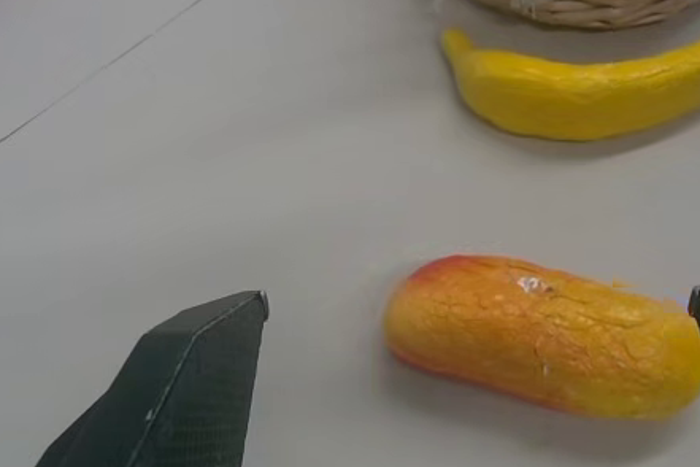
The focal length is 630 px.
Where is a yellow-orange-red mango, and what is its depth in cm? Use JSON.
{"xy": [559, 340], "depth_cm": 19.2}
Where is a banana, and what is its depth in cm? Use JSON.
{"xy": [530, 96], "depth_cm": 26.4}
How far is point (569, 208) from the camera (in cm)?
25.5
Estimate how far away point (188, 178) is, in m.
0.28
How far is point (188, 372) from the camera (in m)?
0.07
